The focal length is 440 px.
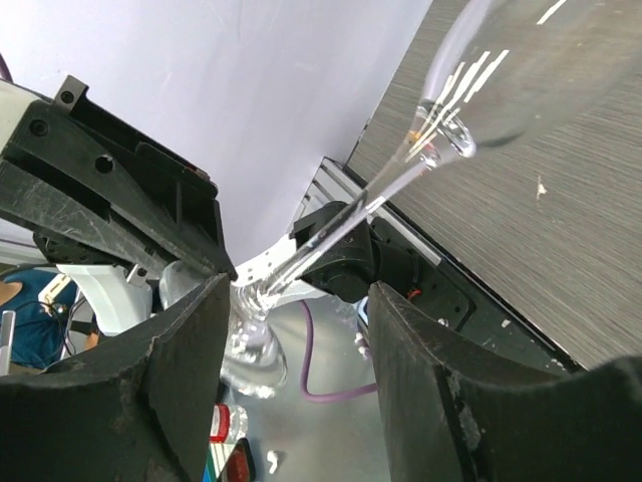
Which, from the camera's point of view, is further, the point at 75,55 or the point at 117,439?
the point at 75,55

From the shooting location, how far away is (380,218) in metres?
0.572

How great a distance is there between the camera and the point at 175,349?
9.0cm

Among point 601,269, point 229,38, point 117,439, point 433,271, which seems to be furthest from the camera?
point 229,38

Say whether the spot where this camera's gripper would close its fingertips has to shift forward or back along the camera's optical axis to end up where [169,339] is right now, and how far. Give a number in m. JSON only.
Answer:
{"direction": "back", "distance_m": 0.060}

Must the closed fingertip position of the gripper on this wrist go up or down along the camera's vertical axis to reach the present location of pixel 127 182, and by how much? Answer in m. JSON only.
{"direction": "up", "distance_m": 0.044}

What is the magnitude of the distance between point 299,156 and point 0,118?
0.550 m

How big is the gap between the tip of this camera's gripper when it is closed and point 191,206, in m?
0.116

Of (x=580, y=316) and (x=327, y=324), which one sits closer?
(x=580, y=316)

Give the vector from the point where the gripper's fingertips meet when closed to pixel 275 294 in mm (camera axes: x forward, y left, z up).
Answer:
(19, 9, -4)

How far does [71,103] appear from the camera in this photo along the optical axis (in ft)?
0.675

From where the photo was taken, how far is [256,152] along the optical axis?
0.699 metres

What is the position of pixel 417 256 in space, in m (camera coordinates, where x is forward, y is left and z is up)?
(0.496, -0.109, -0.018)

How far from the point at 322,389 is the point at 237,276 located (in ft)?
1.491

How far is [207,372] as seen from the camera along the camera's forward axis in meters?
0.119

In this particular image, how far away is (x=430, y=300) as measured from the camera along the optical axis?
468mm

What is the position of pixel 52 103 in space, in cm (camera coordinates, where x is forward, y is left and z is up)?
(19.8, 12.7, 6.5)

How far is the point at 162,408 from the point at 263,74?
0.630 meters

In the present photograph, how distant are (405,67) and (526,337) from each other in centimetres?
41.7

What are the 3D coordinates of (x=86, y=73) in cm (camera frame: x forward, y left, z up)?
(55.6, 31.0, 22.1)

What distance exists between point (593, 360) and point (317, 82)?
1.742 ft

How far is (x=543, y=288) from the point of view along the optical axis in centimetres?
37.7

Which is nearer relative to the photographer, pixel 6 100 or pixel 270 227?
pixel 6 100

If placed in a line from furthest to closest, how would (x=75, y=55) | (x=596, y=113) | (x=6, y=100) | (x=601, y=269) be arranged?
(x=75, y=55), (x=596, y=113), (x=601, y=269), (x=6, y=100)

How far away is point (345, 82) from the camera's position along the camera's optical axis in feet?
2.292

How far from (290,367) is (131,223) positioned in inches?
20.51

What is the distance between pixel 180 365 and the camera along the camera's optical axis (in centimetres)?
9.3
